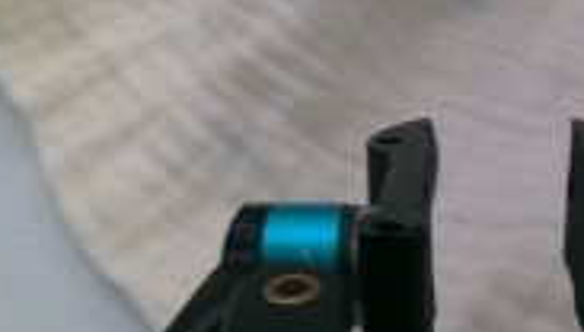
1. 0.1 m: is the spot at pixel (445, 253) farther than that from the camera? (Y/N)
Y
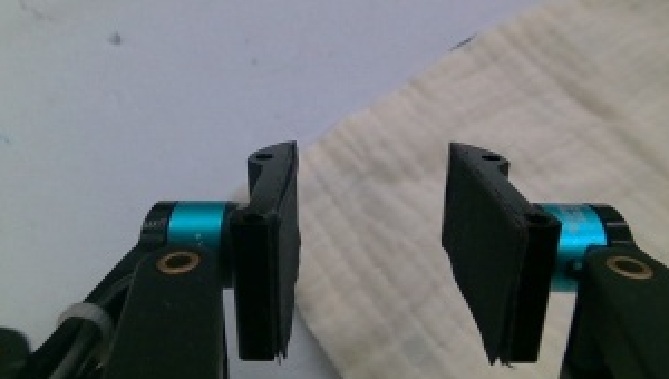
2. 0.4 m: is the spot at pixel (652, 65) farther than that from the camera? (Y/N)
N
